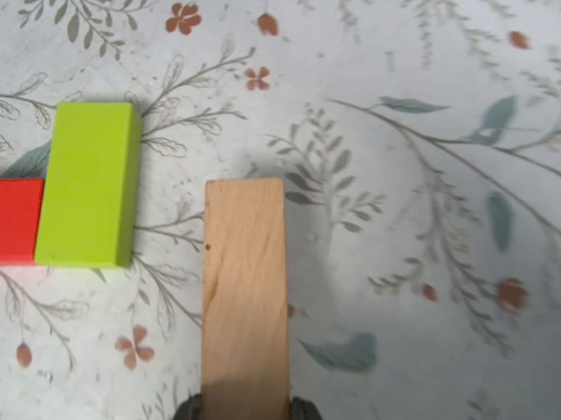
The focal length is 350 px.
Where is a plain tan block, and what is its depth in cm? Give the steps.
Location: (243, 339)
Endpoints: (202, 326), (287, 325)
Size in the image = √((287 - 202)² + (326 - 325)²) = 85 px
Actual size ≈ 2.3 cm
Depth = focal length × actual size / size in the image = 350 × 2.3 / 85 = 9.5 cm
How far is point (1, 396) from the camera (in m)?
0.129
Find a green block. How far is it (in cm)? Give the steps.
Location: (91, 181)
Endpoints: (82, 267), (96, 103)
Size in the image = √((96 - 82)² + (267 - 103)²) = 165 px
Actual size ≈ 6.0 cm
Depth = focal length × actual size / size in the image = 350 × 6.0 / 165 = 12.7 cm
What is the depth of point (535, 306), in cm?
13.1
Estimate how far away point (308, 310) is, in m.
0.133
